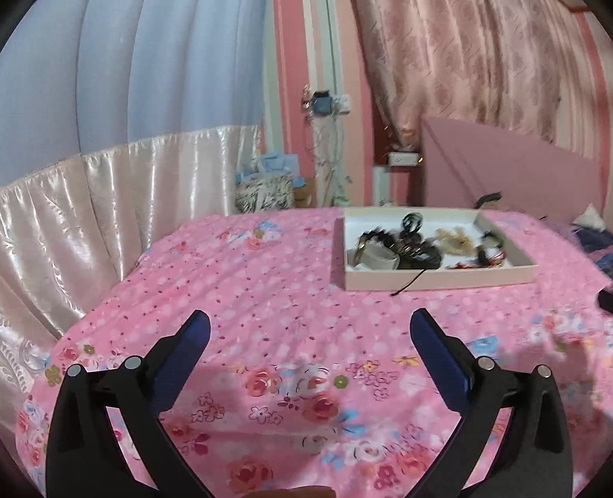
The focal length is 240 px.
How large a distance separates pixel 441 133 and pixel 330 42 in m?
0.70

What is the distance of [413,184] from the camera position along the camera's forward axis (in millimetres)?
1152

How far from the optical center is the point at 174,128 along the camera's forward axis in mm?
468

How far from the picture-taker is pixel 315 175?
1.19 metres

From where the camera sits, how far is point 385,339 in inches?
9.43

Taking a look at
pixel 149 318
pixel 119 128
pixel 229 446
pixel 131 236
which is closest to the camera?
pixel 229 446

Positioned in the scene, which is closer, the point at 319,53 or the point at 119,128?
the point at 119,128

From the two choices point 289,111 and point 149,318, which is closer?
point 149,318

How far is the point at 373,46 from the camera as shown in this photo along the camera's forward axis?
0.79 m

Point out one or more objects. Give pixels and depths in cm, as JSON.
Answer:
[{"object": "pink bed", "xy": [269, 292], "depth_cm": 32.6}]

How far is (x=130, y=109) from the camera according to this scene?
0.35m

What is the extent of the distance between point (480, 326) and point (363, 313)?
0.15 meters

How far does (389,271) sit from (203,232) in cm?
40.1

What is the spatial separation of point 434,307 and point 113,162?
0.54 meters

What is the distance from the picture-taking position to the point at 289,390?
0.19 meters

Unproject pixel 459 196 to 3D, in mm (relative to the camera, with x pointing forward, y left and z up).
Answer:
(1015, -755, 255)

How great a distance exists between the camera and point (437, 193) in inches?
40.33

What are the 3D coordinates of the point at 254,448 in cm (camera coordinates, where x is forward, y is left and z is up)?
(14.1, 4.1, -15.7)
